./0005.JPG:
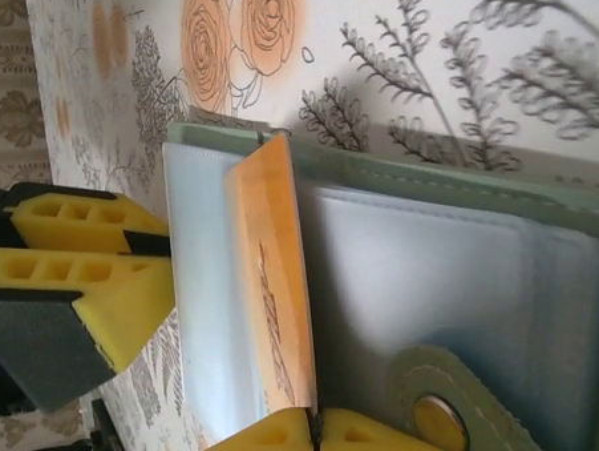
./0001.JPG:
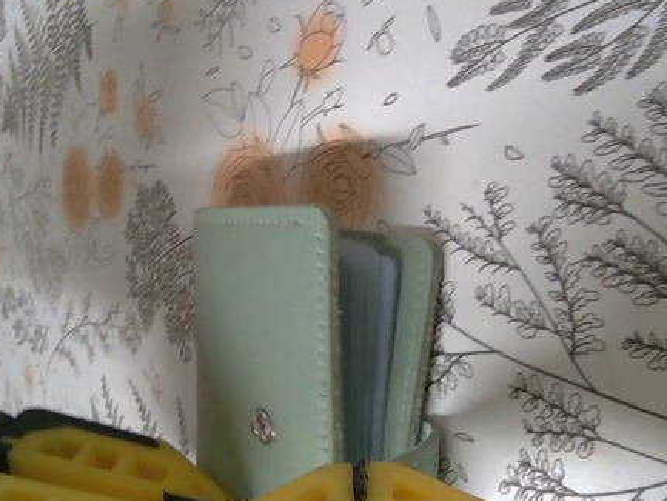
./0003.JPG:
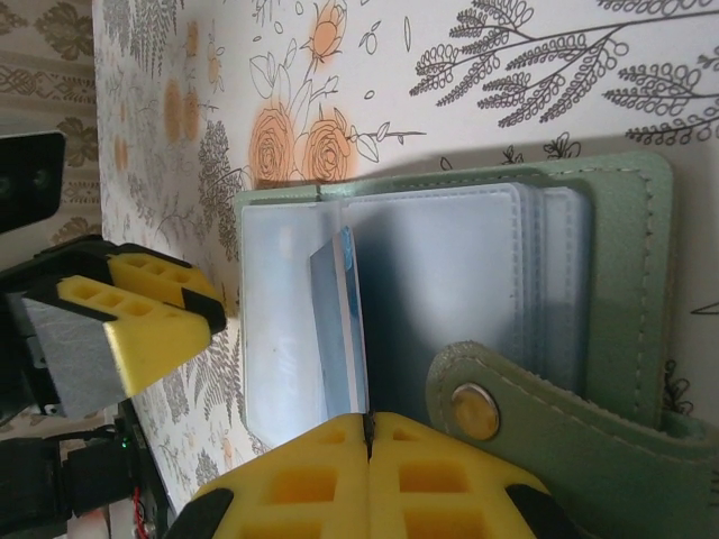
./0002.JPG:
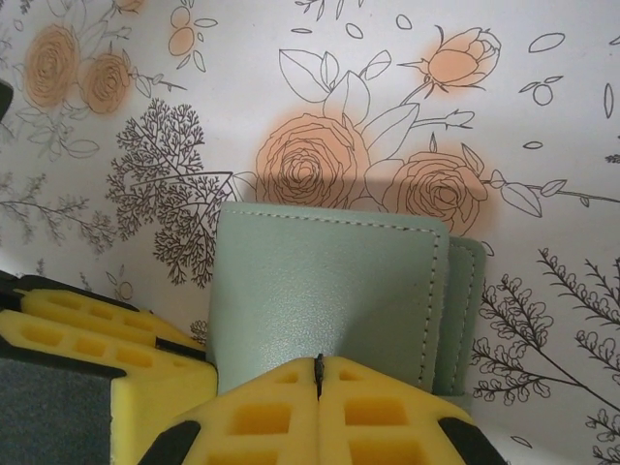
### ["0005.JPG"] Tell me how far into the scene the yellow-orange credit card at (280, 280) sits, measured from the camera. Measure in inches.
4.3

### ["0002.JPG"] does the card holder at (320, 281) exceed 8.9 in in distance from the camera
no

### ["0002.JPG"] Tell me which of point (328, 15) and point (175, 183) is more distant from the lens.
point (175, 183)

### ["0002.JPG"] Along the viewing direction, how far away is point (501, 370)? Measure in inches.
4.0

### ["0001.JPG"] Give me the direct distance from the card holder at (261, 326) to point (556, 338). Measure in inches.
2.9

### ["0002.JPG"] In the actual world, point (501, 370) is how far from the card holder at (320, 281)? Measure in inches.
2.1

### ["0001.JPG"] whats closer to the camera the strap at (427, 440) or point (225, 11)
strap at (427, 440)

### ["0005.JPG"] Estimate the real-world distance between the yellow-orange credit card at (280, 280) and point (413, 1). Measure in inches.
2.3

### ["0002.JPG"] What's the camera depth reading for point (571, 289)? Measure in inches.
3.7

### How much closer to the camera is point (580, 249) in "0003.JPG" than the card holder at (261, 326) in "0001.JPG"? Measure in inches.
3.1

